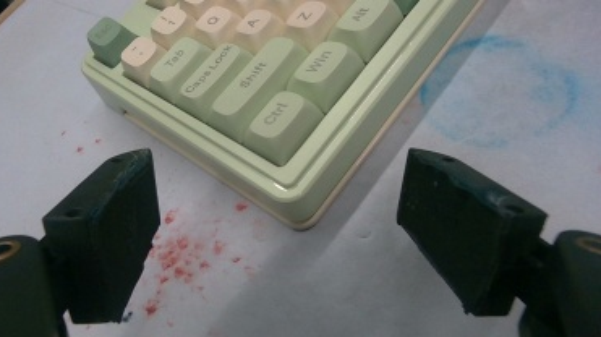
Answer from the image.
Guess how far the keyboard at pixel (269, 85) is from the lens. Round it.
0.12 m
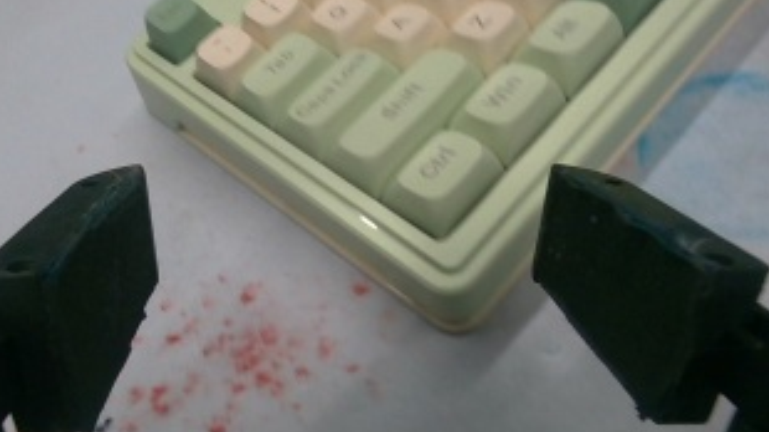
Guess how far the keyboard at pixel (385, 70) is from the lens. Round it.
0.14 m
